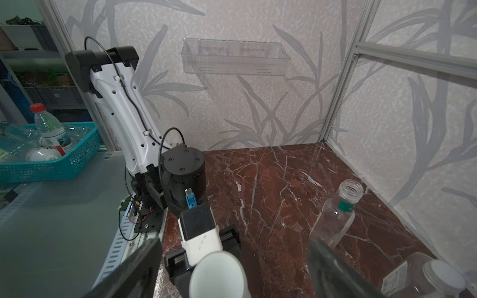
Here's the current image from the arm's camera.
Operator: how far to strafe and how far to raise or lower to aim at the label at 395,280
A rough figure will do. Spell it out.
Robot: Right by thirty-two centimetres, down by twenty-seven centimetres.
